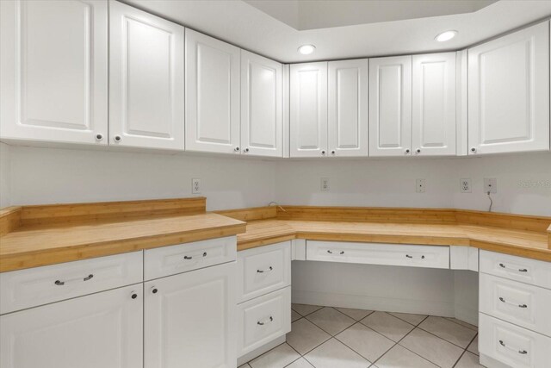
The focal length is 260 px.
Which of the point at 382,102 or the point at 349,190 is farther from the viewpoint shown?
the point at 349,190

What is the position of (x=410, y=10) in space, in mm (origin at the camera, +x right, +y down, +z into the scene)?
(814, -1046, 1545)

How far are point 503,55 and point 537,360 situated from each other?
1.79 metres

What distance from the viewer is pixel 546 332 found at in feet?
4.34

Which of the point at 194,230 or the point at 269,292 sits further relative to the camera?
the point at 269,292

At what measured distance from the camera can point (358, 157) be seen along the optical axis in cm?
204

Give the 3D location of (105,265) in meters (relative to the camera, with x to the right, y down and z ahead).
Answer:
(-0.70, 0.33, 1.05)

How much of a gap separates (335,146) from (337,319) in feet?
4.78

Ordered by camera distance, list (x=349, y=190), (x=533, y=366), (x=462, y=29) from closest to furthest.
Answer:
1. (x=533, y=366)
2. (x=462, y=29)
3. (x=349, y=190)

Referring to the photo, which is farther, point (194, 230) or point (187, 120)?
point (187, 120)

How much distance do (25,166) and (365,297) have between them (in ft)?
8.62

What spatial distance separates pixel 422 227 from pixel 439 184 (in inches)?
19.2

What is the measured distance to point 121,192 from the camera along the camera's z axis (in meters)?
1.67

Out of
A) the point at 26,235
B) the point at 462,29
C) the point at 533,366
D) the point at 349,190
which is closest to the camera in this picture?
the point at 26,235

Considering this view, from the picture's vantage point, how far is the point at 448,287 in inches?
86.0

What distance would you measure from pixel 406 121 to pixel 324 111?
2.04 ft

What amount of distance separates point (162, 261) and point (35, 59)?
1072 mm

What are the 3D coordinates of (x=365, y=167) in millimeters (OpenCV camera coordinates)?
(819, -149, 2328)

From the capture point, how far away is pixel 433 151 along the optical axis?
1896mm

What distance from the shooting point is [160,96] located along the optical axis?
4.92ft

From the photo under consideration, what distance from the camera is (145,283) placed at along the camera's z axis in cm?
116

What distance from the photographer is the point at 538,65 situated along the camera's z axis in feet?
5.03

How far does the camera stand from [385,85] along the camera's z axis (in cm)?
195
